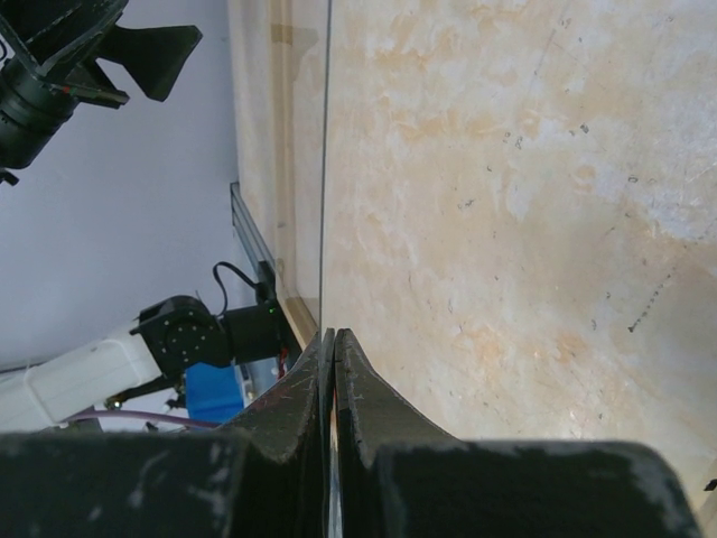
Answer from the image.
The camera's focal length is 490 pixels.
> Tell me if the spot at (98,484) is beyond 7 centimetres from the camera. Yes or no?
no
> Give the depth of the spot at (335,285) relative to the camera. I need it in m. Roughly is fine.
~0.38 metres
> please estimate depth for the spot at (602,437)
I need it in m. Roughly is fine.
~0.16 metres
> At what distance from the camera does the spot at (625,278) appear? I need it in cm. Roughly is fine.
~14 centimetres
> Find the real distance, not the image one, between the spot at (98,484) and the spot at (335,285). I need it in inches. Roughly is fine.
~14 inches
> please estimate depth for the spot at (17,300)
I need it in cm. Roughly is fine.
~72 centimetres
